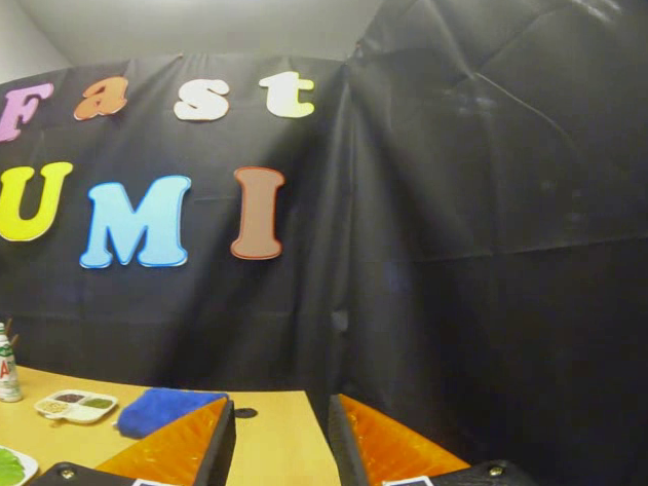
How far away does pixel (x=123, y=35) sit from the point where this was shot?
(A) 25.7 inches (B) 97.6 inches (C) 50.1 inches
(A)

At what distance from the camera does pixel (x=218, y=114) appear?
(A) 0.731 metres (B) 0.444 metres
(A)

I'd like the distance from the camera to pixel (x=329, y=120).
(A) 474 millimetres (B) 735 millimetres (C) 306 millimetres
(B)

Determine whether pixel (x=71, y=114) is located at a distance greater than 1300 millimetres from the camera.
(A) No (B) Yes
(A)

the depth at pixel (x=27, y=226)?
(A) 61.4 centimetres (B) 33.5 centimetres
(A)

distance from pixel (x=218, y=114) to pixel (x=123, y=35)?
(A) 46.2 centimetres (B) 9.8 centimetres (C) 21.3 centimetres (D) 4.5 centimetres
(A)

